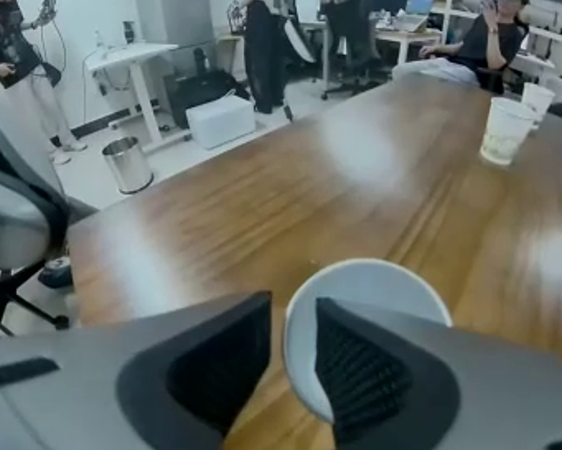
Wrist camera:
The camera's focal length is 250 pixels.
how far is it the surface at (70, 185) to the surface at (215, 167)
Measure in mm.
1953
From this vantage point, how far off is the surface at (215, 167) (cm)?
33.3
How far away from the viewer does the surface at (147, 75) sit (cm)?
208.5
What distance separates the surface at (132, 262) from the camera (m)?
0.234
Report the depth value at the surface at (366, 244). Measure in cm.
23.2
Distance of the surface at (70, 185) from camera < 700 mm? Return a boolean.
False
